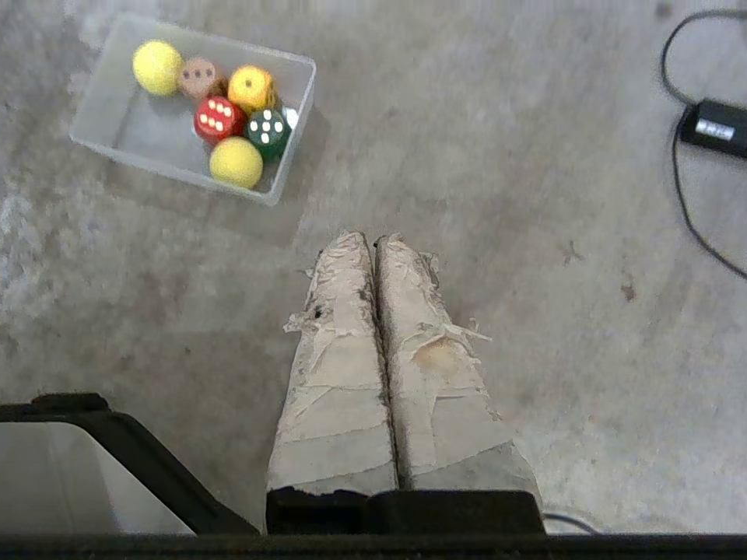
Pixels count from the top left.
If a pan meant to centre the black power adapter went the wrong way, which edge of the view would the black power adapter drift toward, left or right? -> Right.
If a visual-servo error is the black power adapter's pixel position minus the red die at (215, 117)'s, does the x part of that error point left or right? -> Right.
